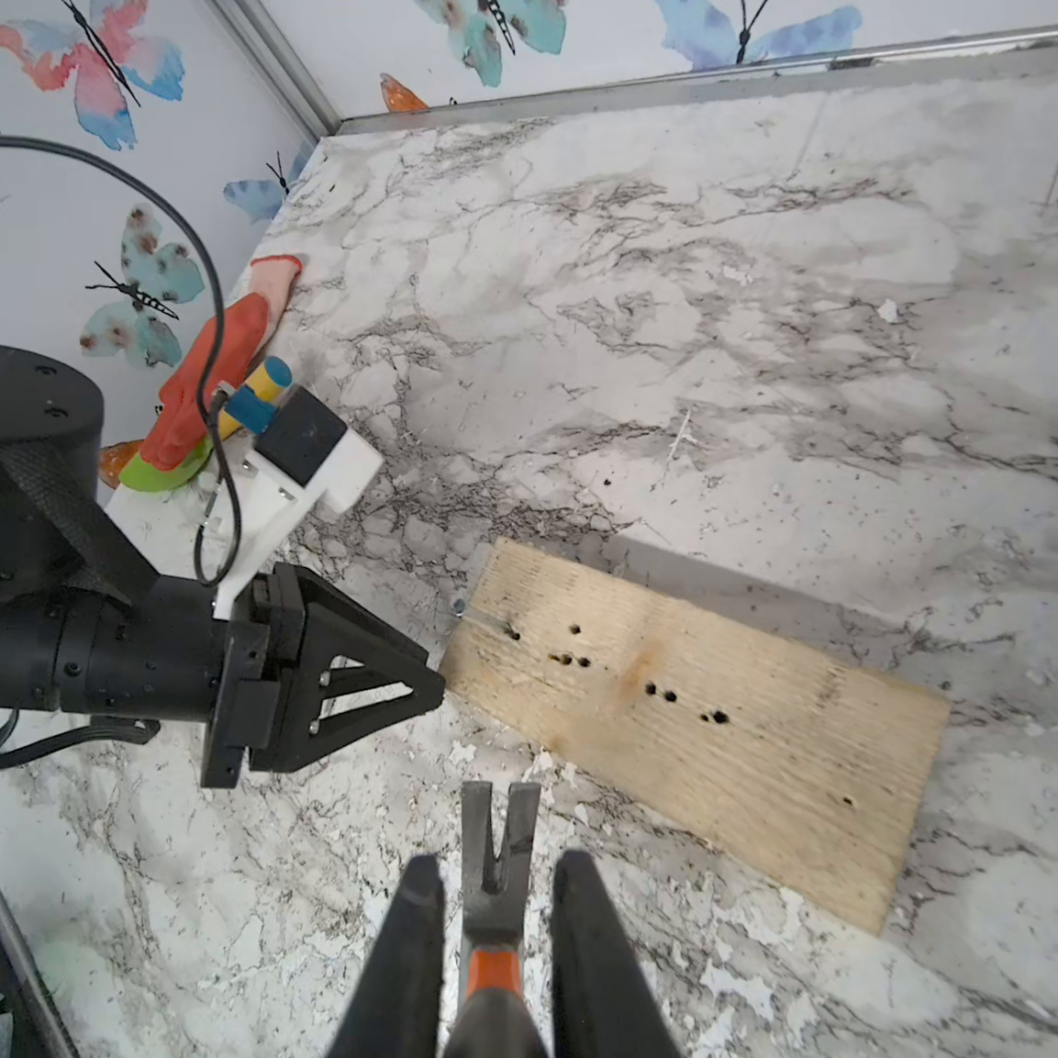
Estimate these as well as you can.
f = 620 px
- Measure longest side of the wooden board @ column 793, row 779.
- 19.6cm.
